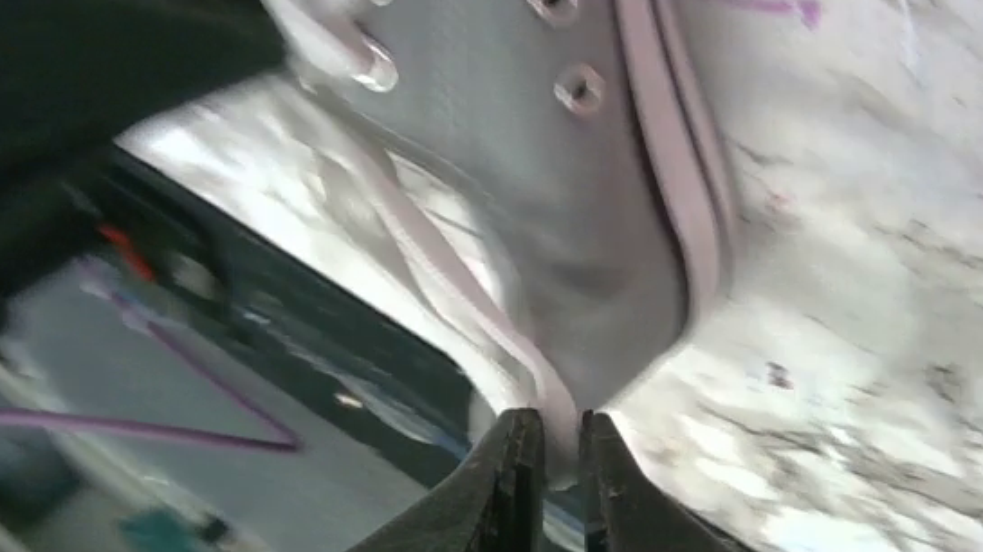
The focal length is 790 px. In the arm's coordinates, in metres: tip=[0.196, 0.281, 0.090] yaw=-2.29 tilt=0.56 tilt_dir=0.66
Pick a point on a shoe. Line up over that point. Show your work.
Shoe: at (469, 4)
Where the gripper would land: (679, 278)
Gap right in the picture ≈ -0.035 m
Gap up in the picture ≈ 0.064 m
Picture right, in the arm's axes = (cos(yaw), sin(yaw)) = (cos(-2.29), sin(-2.29)) = (-0.659, -0.752)
Picture up, in the arm's axes = (-sin(yaw), cos(yaw)) = (0.752, -0.659)
Move = gap right × picture right + gap up × picture up = -0.035 × (-0.659, -0.752) + 0.064 × (0.752, -0.659) = (0.071, -0.016) m
Target = tip + move = (0.196, 0.281) + (0.071, -0.016) = (0.267, 0.265) m
Distance to move = √(0.071² + (-0.016)²) = 0.073 m
Lined up to begin with (within 0.02 m)? 0.073 ≥ 0.02, so no
